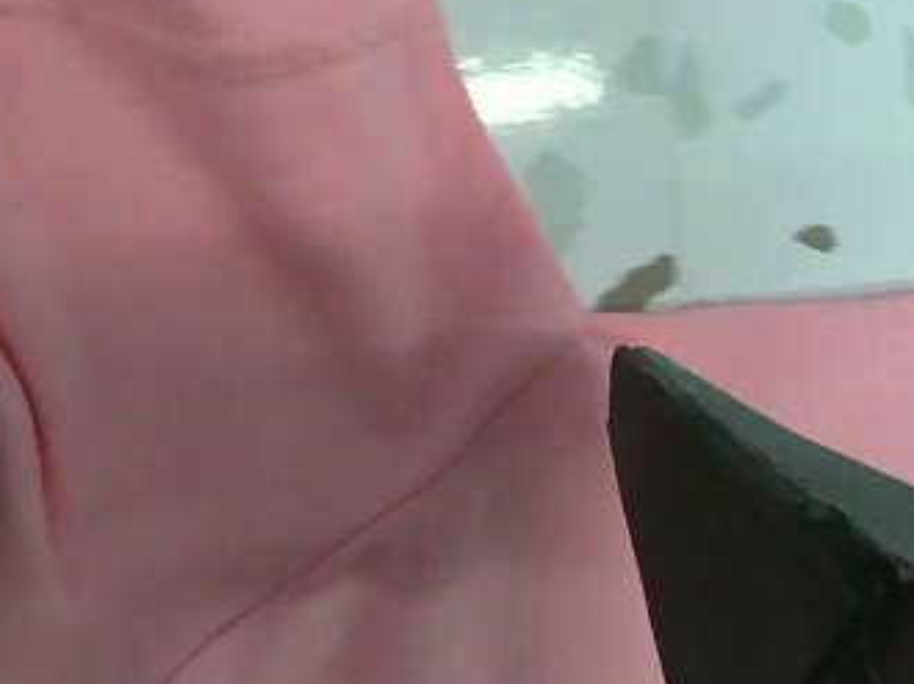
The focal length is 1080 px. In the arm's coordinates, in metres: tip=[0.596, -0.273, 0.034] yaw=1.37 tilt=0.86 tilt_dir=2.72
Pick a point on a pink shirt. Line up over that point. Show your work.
Pink shirt: pixel (195, 264)
Where the gripper would land: (275, 354)
Gap right in the image ≈ -0.012 m
Gap up in the image ≈ 0.014 m
Image right, in the arm's axes = (cos(yaw), sin(yaw)) = (cos(1.37), sin(1.37)) = (0.199, 0.980)
Image up, in the arm's axes = (-sin(yaw), cos(yaw)) = (-0.980, 0.199)
Move = gap right × image right + gap up × image up = -0.012 × (0.199, 0.980) + 0.014 × (-0.980, 0.199) = (-0.016, -0.009) m
New position = tip + move = (0.596, -0.273) + (-0.016, -0.009) = (0.580, -0.282) m
Distance to move = √((-0.016)² + (-0.009)²) = 0.018 m
Lined up before moving (within 0.02 m)? 0.018 < 0.02, so yes
